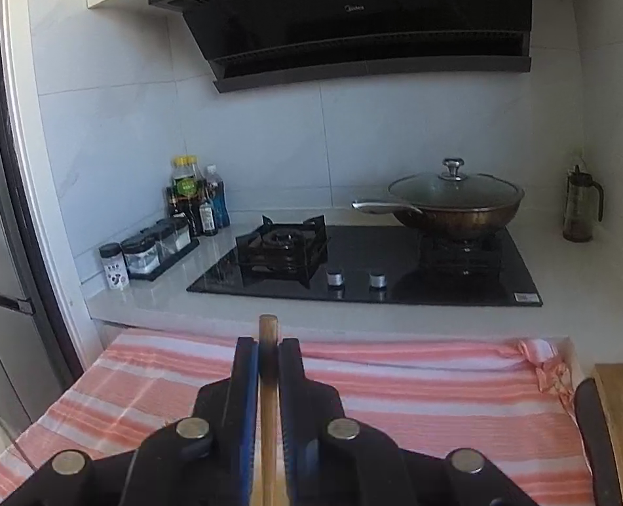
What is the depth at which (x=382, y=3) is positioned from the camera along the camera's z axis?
31.72 inches

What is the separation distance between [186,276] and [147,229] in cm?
20.1

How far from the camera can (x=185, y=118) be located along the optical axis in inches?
48.37

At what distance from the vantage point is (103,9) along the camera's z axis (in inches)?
32.46

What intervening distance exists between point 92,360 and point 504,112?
4.164 feet

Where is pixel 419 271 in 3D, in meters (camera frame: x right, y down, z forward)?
(0.235, 0.041, 0.853)

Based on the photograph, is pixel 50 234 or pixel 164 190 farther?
pixel 164 190

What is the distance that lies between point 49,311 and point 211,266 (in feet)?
1.414

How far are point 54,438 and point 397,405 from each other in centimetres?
55.2

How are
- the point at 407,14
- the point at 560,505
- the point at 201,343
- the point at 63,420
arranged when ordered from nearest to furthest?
1. the point at 560,505
2. the point at 63,420
3. the point at 201,343
4. the point at 407,14

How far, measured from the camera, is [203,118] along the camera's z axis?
1.218 m

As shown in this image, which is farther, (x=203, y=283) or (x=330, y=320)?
(x=203, y=283)

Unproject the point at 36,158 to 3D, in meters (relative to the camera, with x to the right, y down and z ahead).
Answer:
(-0.580, -0.201, 0.693)

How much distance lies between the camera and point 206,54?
0.988m

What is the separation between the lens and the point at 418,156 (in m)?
1.099

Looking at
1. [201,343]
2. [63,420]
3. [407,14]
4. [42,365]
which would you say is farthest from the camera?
[42,365]

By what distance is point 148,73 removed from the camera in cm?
105.0

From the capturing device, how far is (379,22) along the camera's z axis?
84.8 centimetres

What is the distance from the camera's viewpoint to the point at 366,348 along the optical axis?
652 mm

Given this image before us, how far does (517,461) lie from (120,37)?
127.5 centimetres

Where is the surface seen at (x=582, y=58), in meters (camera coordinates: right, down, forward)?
(0.772, -0.520, 0.832)

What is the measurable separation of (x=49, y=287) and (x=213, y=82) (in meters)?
0.789

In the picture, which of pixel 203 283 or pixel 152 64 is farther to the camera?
pixel 152 64
